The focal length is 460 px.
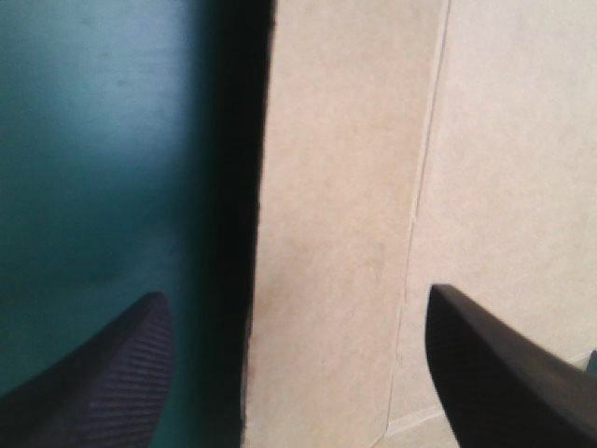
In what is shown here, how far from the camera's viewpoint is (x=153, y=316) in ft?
0.339

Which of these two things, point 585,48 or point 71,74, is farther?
point 585,48

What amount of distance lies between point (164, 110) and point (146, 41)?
0.021 metres

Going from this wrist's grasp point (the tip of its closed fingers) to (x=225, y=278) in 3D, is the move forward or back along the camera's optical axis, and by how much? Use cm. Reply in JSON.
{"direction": "forward", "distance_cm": 5.2}

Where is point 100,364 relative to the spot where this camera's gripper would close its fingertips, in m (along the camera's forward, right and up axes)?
(-0.038, -0.036, 0.003)

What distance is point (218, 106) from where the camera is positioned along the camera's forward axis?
6.06 inches

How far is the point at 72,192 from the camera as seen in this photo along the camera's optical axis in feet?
0.460

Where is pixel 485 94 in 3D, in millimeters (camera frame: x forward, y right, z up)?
(205, 84, 47)

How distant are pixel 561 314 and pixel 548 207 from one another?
79 millimetres

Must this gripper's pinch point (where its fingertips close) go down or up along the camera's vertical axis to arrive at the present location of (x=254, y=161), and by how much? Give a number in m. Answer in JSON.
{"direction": "up", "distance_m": 0.046}

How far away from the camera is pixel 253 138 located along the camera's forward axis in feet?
0.535

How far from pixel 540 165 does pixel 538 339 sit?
11.2 cm

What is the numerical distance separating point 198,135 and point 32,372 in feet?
0.303

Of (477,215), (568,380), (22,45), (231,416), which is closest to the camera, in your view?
(568,380)

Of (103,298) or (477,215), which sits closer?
(103,298)

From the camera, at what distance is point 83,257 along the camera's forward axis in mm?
146

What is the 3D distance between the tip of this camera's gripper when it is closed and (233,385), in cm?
8.3

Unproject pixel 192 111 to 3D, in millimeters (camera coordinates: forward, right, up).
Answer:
(151, -33, 29)

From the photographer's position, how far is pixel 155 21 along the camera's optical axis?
0.139 metres

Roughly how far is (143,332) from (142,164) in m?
0.065

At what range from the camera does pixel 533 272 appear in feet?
0.850

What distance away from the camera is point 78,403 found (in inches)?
2.82

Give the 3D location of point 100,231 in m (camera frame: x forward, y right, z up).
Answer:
(0.147, -0.061, -0.009)

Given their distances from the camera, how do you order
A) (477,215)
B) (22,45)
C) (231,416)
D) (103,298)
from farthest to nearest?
1. (477,215)
2. (231,416)
3. (103,298)
4. (22,45)

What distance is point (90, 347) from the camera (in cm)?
8.8

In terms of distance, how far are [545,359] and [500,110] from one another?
0.509ft

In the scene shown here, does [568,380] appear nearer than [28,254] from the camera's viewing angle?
Yes
